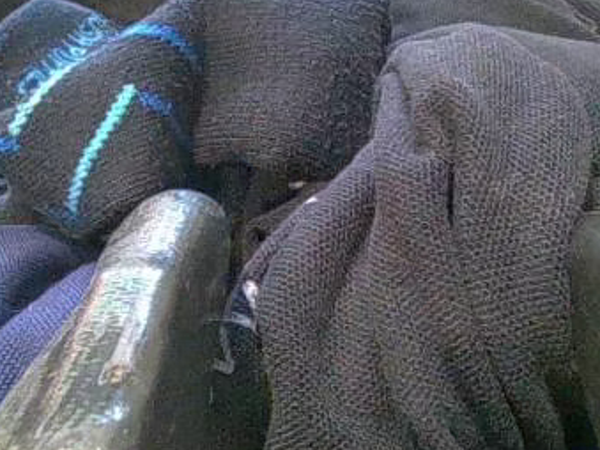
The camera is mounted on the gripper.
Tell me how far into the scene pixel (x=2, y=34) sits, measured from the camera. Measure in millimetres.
201 mm
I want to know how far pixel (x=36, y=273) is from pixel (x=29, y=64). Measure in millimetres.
95 mm
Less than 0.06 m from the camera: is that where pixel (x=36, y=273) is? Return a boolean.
false
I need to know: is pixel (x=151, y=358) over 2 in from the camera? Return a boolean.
true
